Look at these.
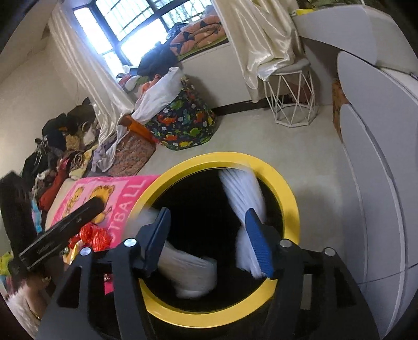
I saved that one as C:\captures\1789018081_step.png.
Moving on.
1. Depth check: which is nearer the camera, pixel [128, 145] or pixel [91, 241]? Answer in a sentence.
Pixel [91, 241] is closest.
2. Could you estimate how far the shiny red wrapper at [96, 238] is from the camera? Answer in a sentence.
I'd estimate 27.5 centimetres.
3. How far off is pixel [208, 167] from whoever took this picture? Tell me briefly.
Roughly 28.6 centimetres.
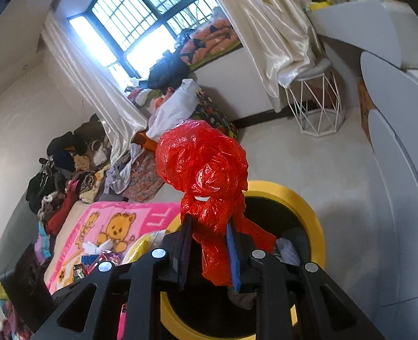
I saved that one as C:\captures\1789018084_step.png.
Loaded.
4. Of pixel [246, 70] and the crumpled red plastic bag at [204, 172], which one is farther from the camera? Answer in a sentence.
That would be pixel [246, 70].
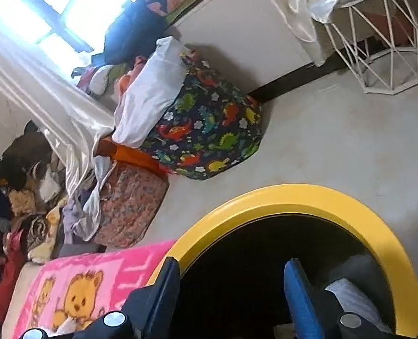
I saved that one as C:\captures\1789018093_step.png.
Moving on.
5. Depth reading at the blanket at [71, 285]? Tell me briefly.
50.4 centimetres, roughly.
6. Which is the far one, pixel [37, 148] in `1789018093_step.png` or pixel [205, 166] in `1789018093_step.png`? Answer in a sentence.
It's pixel [37, 148] in `1789018093_step.png`.
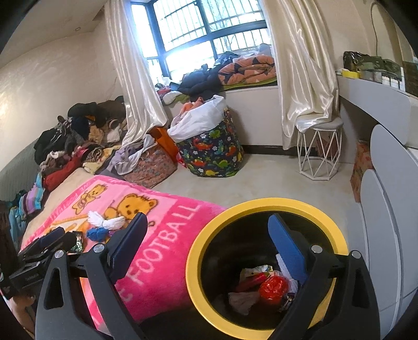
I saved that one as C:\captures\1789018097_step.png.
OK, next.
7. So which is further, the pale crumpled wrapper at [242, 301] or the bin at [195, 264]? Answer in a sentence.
I'd go with the pale crumpled wrapper.
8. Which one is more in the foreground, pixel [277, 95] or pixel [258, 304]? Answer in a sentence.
I'd say pixel [258, 304].
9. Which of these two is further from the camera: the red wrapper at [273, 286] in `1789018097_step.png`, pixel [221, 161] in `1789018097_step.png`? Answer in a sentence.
Pixel [221, 161] in `1789018097_step.png` lies farther out.
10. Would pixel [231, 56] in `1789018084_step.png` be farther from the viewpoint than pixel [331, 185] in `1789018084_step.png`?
yes
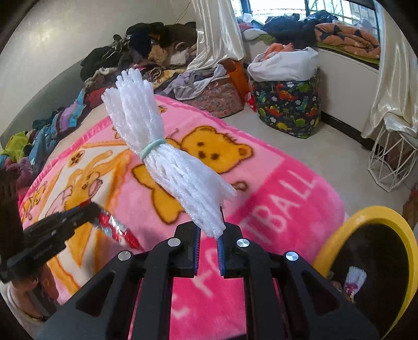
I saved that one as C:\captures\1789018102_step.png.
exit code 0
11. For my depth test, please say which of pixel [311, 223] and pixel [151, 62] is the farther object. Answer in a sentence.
Pixel [151, 62] is deeper.
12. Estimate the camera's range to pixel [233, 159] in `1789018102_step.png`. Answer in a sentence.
It's roughly 28.6 centimetres from the lens.
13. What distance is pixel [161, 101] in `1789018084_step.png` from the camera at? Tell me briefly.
117.0 centimetres.
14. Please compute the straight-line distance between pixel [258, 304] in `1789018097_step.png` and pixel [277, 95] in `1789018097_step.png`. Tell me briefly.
Approximately 131.6 centimetres.
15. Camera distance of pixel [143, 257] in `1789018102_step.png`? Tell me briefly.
6.9 centimetres from the camera.
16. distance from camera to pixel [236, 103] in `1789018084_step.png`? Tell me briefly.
Looks like 137.4 centimetres.
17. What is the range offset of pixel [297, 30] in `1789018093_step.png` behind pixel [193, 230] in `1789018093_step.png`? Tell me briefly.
66.4 centimetres behind.
